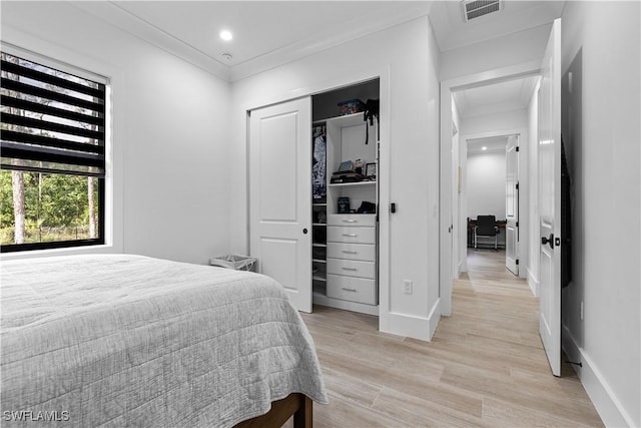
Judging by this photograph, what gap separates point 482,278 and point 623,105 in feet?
12.4

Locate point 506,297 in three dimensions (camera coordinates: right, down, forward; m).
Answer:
(2.18, 0.98, 3.58)

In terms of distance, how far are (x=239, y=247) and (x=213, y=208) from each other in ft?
1.71

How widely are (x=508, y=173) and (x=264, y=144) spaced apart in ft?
14.6

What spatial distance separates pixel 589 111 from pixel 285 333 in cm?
203

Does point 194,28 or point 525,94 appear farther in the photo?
point 525,94

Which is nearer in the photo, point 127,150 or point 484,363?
point 484,363

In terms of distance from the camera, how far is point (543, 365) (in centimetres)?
201

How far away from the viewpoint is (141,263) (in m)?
1.51

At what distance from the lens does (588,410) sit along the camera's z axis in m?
1.55

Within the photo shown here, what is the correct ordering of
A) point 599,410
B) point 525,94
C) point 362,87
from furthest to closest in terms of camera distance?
point 525,94, point 362,87, point 599,410

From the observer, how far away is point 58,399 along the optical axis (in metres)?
0.63

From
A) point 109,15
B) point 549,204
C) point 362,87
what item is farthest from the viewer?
point 362,87

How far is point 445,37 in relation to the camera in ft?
9.16

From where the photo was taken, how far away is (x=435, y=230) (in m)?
2.73

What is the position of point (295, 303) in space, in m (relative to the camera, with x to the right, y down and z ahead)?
(-0.25, 0.92, 3.17)

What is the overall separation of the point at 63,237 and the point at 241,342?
2156 mm

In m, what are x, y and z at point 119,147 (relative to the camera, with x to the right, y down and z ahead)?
(-1.65, -0.54, 2.51)

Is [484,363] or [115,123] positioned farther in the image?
[115,123]

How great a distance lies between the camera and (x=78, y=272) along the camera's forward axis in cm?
130

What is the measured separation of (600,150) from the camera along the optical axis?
1562 millimetres

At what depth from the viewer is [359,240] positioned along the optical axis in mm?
3059

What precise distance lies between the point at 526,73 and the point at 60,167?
3.80 m
